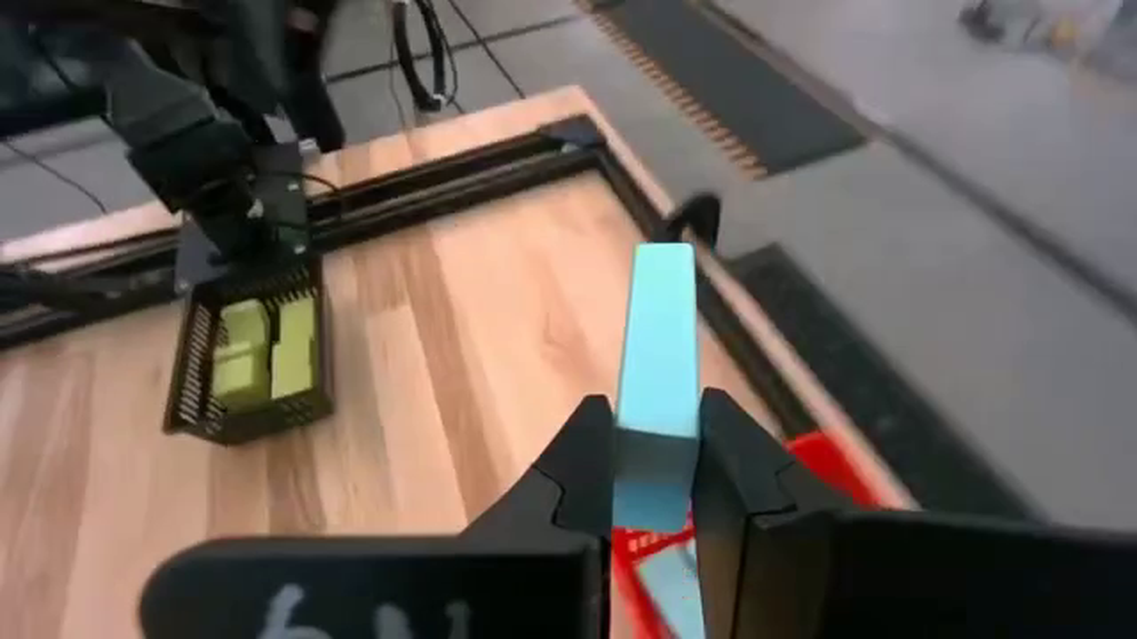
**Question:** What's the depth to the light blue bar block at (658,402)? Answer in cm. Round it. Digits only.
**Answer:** 10

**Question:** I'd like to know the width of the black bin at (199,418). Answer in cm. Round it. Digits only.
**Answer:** 12

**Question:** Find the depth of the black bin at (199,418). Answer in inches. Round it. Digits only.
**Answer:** 16

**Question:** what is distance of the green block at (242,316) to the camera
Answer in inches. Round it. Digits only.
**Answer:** 19

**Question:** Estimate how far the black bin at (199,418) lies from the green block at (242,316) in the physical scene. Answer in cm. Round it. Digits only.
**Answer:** 11

